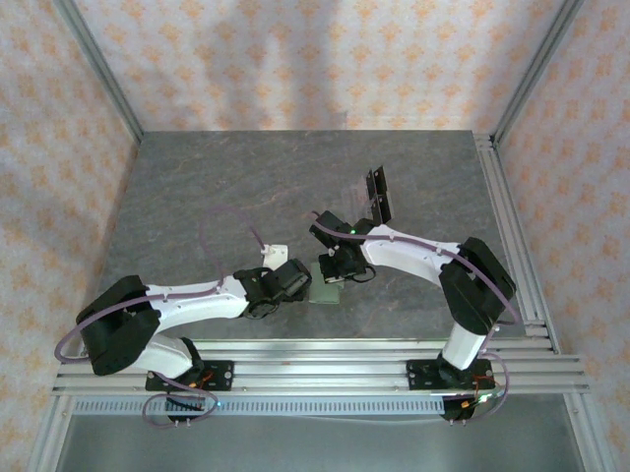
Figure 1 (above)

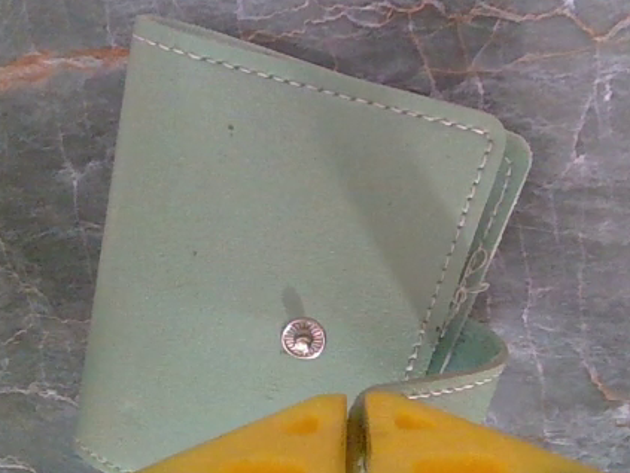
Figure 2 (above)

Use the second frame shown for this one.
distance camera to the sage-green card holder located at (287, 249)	11.3 cm
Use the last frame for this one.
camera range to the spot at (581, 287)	12.1 cm
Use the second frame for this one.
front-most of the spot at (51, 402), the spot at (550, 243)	the spot at (550, 243)
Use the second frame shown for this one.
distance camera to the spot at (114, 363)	13.4 cm
